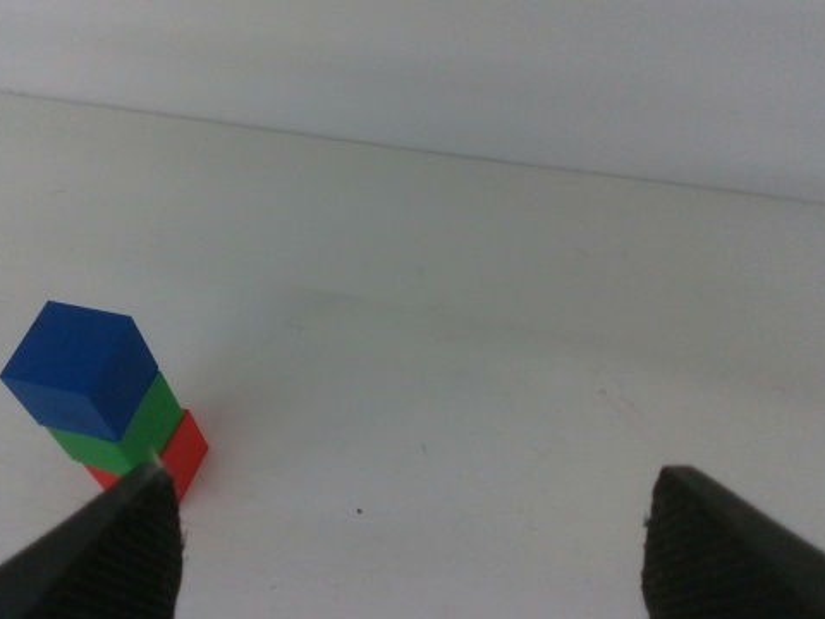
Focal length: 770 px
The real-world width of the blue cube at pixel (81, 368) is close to 0.068 metres.
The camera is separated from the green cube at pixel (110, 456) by 0.438 metres.
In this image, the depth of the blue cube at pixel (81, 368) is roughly 0.391 metres.
